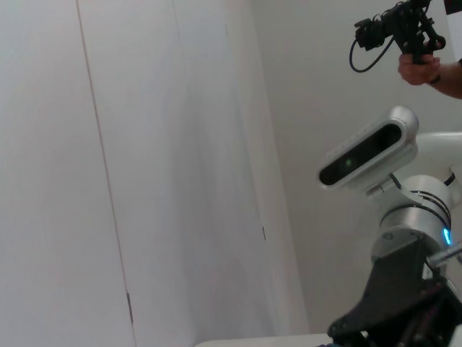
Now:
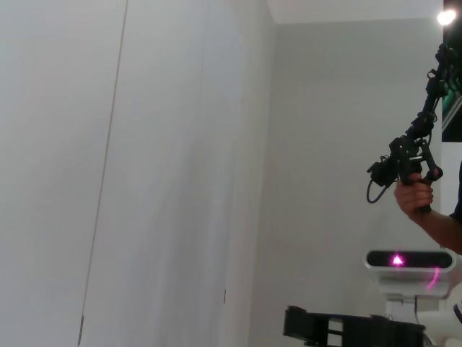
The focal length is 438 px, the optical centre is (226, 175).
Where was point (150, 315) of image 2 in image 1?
[196, 272]
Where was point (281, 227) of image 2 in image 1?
[302, 150]
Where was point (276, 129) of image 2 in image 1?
[271, 51]
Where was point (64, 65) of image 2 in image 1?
[19, 38]
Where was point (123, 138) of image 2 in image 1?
[111, 102]
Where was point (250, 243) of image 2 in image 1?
[275, 175]
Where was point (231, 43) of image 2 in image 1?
out of view
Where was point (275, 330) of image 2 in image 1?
[322, 251]
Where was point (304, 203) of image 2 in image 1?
[320, 119]
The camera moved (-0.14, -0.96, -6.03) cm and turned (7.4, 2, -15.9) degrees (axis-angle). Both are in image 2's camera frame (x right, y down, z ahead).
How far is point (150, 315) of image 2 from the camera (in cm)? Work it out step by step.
Same point in image 1: (196, 272)
Lens distortion: small
Corrected for the turn = (196, 272) rotated by (-7.4, -2, 15.9) degrees = (145, 318)
Shift in x = 145 - 150 = -5 px, too small to triangulate
Depth ≈ 90.7 cm
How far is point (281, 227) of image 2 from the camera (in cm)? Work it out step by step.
Same point in image 1: (302, 150)
Lens distortion: small
Corrected for the turn = (302, 150) rotated by (-7.4, -2, 15.9) degrees = (283, 226)
Shift in x = 283 - 281 = 2 px, too small to triangulate
Depth ≈ 177.3 cm
